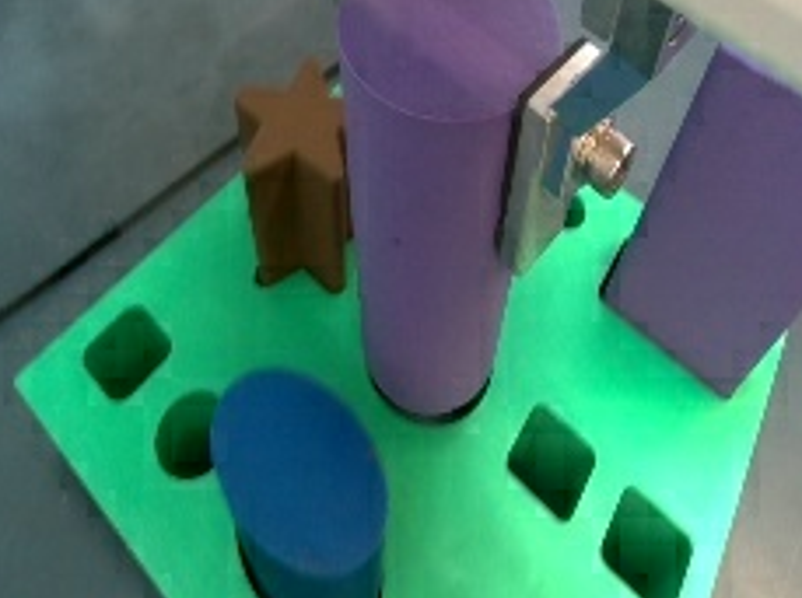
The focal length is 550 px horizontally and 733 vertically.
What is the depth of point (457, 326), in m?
0.170
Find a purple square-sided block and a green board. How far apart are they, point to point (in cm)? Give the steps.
Purple square-sided block: at (761, 197), depth ≈ 17.6 cm
Green board: at (558, 543), depth ≈ 18.9 cm
Offset in the image plane ≈ 10.8 cm
Depth offset = 18.9 - 17.6 = 1.3 cm
Total distance = sqrt(offset in the image plane^2 + depth offset^2) = sqrt(10.8^2 + 1.3^2) = 10.9 cm
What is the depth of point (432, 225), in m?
0.139
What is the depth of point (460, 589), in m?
0.180
